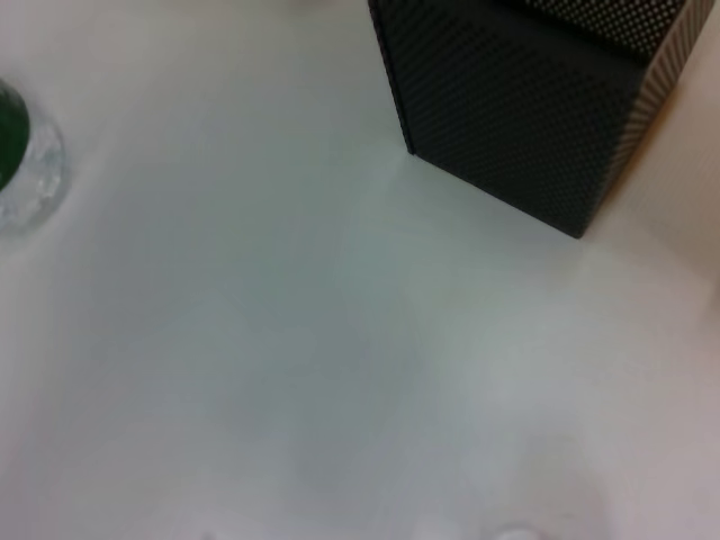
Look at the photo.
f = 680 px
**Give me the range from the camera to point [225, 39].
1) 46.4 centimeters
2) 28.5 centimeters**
2)

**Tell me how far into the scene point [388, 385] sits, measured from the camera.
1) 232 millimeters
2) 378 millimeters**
1)

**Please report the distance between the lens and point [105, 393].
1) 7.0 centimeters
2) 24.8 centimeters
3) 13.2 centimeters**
2)

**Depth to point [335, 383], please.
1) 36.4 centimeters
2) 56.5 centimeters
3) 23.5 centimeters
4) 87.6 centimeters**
3)

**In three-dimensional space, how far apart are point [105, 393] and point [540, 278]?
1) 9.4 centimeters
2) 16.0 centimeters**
2)

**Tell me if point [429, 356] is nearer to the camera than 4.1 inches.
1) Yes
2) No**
2)

